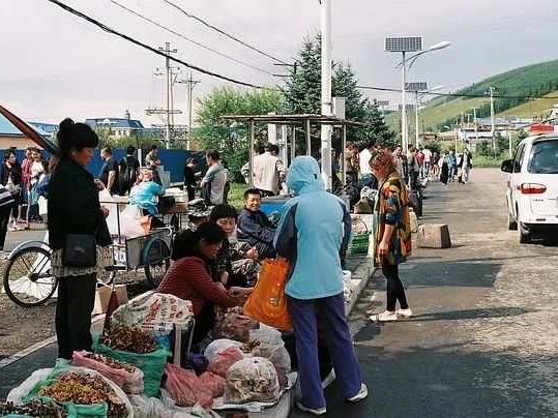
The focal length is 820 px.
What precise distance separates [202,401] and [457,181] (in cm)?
4319

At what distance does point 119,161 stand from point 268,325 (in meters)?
13.7

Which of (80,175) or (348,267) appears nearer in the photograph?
(80,175)

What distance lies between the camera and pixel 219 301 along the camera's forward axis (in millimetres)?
6616

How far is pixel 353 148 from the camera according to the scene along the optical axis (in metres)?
21.2

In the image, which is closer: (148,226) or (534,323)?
(534,323)

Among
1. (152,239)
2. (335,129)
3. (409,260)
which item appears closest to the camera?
(152,239)

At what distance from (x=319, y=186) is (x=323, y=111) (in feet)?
26.9

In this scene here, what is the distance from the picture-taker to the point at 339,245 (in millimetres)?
6108

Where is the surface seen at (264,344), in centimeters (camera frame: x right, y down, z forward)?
(-11, 105, 637)

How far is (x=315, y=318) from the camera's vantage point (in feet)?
19.7

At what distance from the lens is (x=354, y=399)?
6.12 metres

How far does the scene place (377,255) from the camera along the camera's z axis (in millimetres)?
8699

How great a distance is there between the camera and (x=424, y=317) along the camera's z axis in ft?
30.2

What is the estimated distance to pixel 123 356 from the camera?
5.26m

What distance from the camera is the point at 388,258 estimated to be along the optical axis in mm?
8651

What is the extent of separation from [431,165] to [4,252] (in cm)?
4306

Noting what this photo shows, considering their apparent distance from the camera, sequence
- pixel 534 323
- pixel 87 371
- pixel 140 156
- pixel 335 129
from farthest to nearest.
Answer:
pixel 140 156 → pixel 335 129 → pixel 534 323 → pixel 87 371

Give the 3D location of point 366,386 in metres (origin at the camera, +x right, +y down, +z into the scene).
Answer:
(0.71, 1.43, 6.59)

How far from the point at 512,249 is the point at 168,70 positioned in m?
61.2

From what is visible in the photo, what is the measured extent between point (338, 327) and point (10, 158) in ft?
47.2

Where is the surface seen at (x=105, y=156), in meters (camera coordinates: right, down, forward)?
(-3.73, -1.12, 17.66)
